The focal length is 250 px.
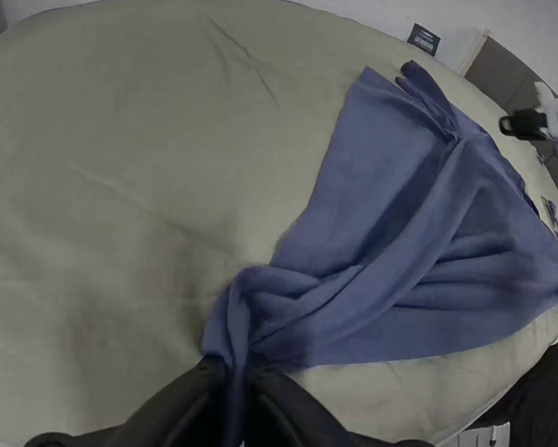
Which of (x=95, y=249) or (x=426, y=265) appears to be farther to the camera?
(x=426, y=265)

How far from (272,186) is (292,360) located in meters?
0.103

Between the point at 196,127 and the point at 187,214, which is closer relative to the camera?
the point at 187,214

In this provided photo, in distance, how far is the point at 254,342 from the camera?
0.113m

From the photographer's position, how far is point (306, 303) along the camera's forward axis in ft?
0.405

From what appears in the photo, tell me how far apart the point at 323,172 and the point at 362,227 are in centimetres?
4.6

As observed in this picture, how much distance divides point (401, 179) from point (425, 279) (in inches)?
3.04

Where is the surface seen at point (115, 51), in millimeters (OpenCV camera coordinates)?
(-189, -225, 220)

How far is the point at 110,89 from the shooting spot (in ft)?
0.570

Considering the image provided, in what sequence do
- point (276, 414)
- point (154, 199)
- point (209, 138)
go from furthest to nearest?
point (209, 138) > point (154, 199) > point (276, 414)

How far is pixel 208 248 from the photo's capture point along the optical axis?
0.412 ft

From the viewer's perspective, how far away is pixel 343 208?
0.531 ft

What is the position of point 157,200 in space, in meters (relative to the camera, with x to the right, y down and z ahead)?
(-0.068, -0.014, 0.129)

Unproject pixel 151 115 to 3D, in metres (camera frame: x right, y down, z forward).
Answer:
(-0.092, -0.085, 0.163)

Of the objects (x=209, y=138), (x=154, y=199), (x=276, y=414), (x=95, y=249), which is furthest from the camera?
(x=209, y=138)

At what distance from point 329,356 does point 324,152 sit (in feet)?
0.462

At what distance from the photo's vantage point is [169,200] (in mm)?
131

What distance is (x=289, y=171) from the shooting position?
0.548ft

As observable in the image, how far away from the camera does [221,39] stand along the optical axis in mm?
276

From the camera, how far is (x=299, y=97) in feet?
0.732

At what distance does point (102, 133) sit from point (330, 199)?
0.167 meters

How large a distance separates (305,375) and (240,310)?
2.28 inches

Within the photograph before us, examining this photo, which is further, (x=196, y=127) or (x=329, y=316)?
(x=196, y=127)
